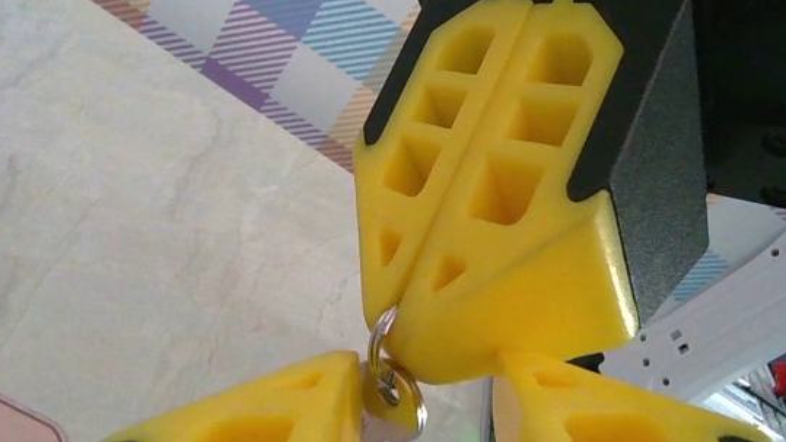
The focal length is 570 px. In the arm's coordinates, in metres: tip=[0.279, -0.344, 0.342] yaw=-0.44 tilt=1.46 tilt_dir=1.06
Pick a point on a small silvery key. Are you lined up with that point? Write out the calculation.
Small silvery key: pixel (390, 420)
Going straight down, the gripper lands at: (426, 380)
Gap right in the picture ≈ -0.003 m
Gap up in the picture ≈ -0.006 m
Picture right, in the arm's axes = (cos(yaw), sin(yaw)) = (cos(-0.44), sin(-0.44)) = (0.905, -0.426)
Picture up, in the arm's axes = (-sin(yaw), cos(yaw)) = (0.426, 0.905)
Move = gap right × picture right + gap up × picture up = -0.003 × (0.905, -0.426) + (-0.006) × (0.426, 0.905) = (-0.005, -0.004) m
Goal = tip + move = (0.279, -0.344) + (-0.005, -0.004) = (0.274, -0.348) m
Distance to move = √((-0.005)² + (-0.004)²) = 0.006 m
Lined up (within 0.02 m)? 0.006 < 0.02, so yes
